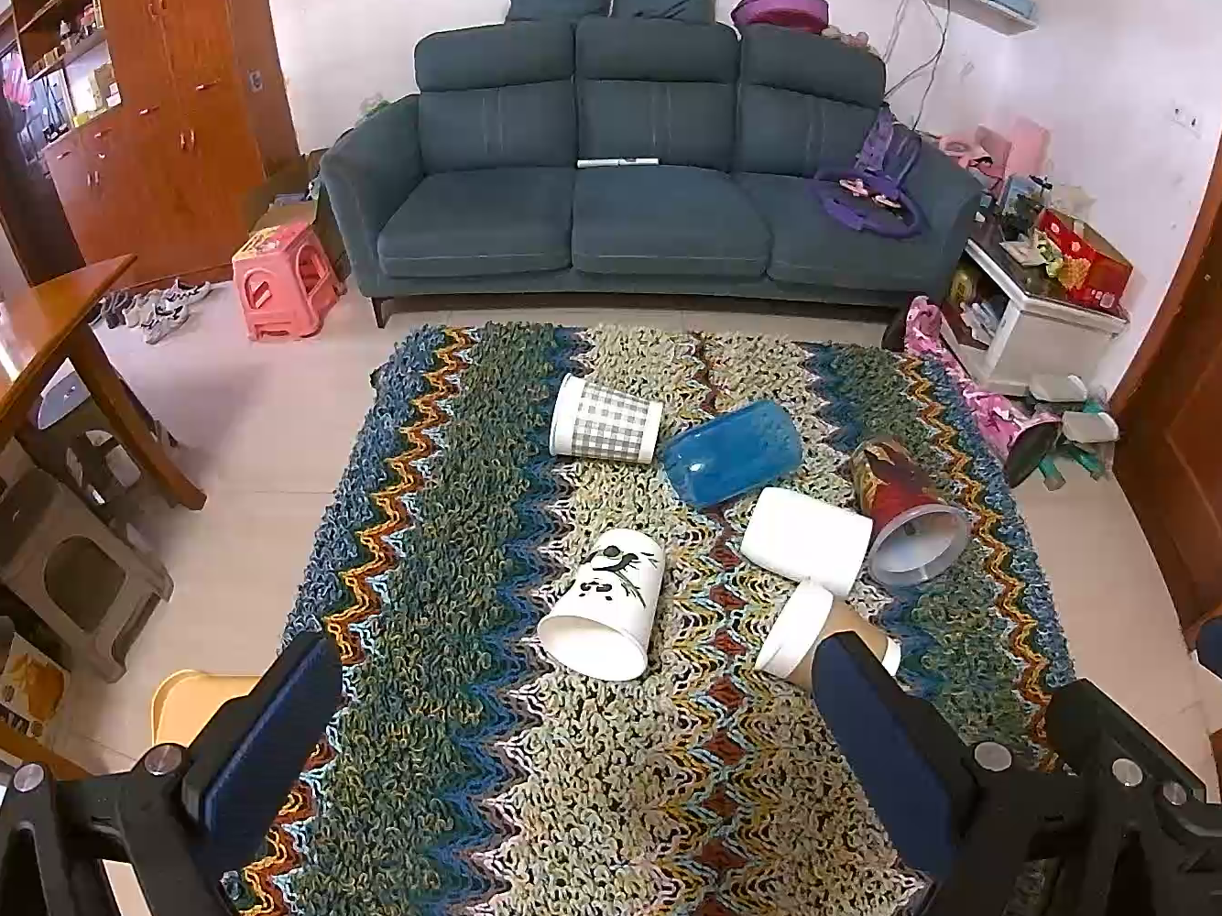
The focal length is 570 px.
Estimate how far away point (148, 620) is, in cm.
105.9
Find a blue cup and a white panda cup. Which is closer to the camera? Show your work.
Blue cup: pixel (733, 452), depth ≈ 42.1 cm
White panda cup: pixel (605, 606), depth ≈ 32.2 cm
Compare the depths: 32.2 < 42.1
Closer to the camera: white panda cup
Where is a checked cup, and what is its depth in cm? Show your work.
Location: (605, 419)
Opposite edges: (553, 413), (659, 432)
Span in the image = √((659 - 553)² + (432 - 413)²) = 108 px
Physical span ≈ 8.4 cm
Depth = focal length · physical span / span in the image = 570 · 8.4 / 108 = 44.3 cm
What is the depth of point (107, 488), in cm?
127.9
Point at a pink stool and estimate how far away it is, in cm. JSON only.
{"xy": [287, 281], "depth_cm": 161.7}
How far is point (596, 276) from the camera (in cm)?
151.1
